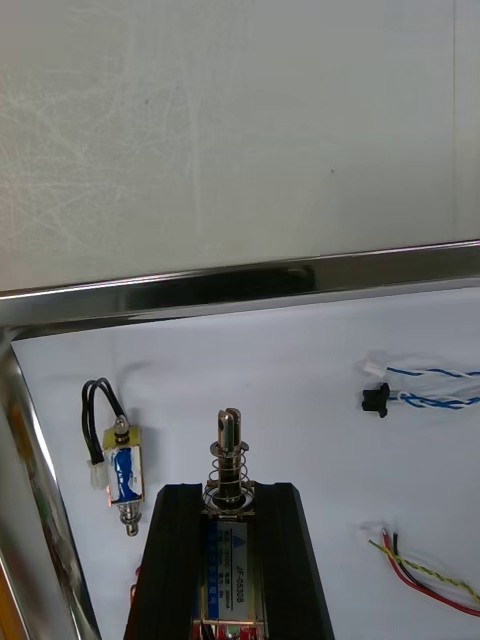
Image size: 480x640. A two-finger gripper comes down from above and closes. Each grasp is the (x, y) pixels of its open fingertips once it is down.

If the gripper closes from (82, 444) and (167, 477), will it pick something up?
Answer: Yes

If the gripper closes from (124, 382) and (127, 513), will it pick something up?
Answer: No

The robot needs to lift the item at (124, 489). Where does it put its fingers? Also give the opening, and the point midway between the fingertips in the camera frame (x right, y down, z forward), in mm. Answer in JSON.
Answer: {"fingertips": [[89, 478], [174, 470]], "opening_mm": 38, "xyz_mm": [-44, 73, 174]}

